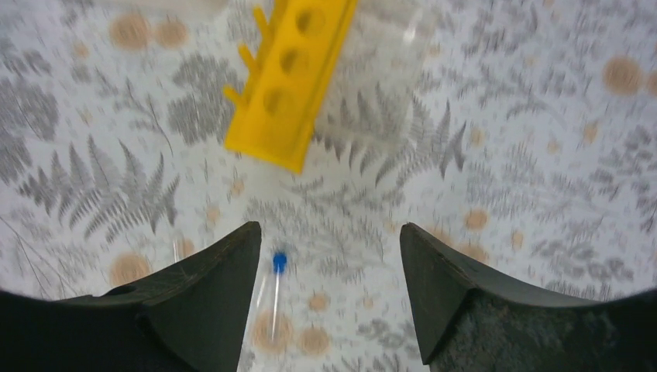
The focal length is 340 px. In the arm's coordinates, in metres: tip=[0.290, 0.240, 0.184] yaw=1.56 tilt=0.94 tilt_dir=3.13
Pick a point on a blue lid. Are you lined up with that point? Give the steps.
Blue lid: pixel (279, 260)
Spot straight below the gripper: (331, 221)
Offset right in the picture ≈ -0.049 m
Offset up in the picture ≈ -0.037 m
Picture right, in the arm's axes = (cos(yaw), sin(yaw)) = (cos(1.56), sin(1.56)) = (0.011, 1.000)
Picture up, in the arm's axes = (-sin(yaw), cos(yaw)) = (-1.000, 0.011)
Move = offset right × picture right + offset up × picture up = -0.049 × (0.011, 1.000) + (-0.037) × (-1.000, 0.011) = (0.036, -0.049) m
Target = tip + move = (0.290, 0.240) + (0.036, -0.049) = (0.326, 0.191) m
Distance to move = √(0.036² + (-0.049)²) = 0.061 m
Lined up (within 0.02 m)? 0.061 ≥ 0.02, so no
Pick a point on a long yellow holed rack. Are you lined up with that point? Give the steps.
Long yellow holed rack: pixel (290, 67)
Spot straight below the gripper: (331, 221)
Offset right in the picture ≈ -0.028 m
Offset up in the picture ≈ 0.112 m
Picture right, in the arm's axes = (cos(yaw), sin(yaw)) = (cos(1.56), sin(1.56)) = (0.011, 1.000)
Picture up, in the arm's axes = (-sin(yaw), cos(yaw)) = (-1.000, 0.011)
Move = offset right × picture right + offset up × picture up = -0.028 × (0.011, 1.000) + 0.112 × (-1.000, 0.011) = (-0.112, -0.027) m
Target = tip + move = (0.290, 0.240) + (-0.112, -0.027) = (0.178, 0.213) m
Distance to move = √((-0.112)² + (-0.027)²) = 0.115 m
Lined up (within 0.02 m)? 0.115 ≥ 0.02, so no
